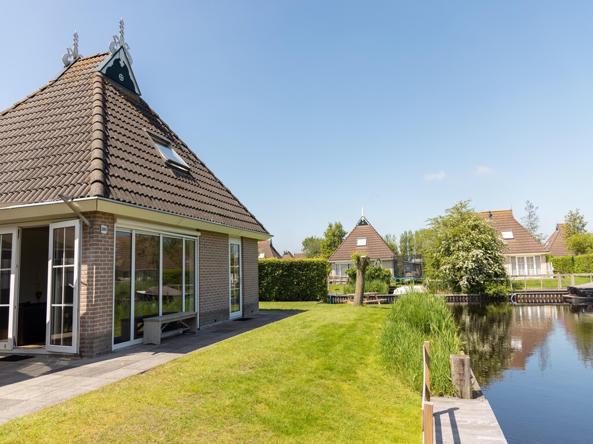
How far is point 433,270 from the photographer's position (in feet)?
99.5

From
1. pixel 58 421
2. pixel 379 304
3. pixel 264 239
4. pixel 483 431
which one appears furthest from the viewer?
pixel 379 304

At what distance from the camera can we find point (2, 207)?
22.2 ft

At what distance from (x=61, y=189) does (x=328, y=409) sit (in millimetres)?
6219

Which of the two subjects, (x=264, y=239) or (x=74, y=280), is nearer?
(x=74, y=280)

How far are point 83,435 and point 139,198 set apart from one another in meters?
5.10

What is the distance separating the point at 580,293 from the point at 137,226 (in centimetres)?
2730

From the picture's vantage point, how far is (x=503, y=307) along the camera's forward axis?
22.7 m

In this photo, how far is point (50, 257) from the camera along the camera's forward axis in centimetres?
739

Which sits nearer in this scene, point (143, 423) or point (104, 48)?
point (143, 423)

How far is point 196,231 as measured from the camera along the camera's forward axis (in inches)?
413

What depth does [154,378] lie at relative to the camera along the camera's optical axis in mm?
5672

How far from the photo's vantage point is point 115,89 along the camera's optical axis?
37.1ft

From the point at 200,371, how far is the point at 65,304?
10.6 feet

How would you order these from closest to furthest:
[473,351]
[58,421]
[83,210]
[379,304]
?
[58,421]
[83,210]
[473,351]
[379,304]

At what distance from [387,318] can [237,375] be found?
6.54m

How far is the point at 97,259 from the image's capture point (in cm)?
708

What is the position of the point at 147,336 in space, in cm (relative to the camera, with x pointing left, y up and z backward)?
(327, -253, -826)

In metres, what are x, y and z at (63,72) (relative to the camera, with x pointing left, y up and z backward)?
(7.51, 4.82, -12.08)

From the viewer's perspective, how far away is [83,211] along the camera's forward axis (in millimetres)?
7195

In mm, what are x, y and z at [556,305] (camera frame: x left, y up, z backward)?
(-16076, -5168, -23156)

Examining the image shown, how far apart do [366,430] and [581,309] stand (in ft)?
72.7

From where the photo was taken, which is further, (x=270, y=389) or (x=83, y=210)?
(x=83, y=210)
